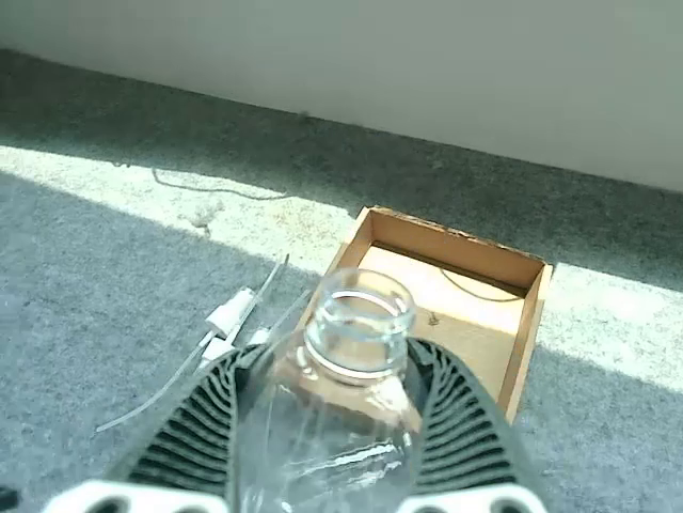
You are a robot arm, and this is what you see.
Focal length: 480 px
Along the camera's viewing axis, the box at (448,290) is 393 millimeters out.
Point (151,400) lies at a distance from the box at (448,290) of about 242 millimeters.
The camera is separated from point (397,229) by 406 millimeters.
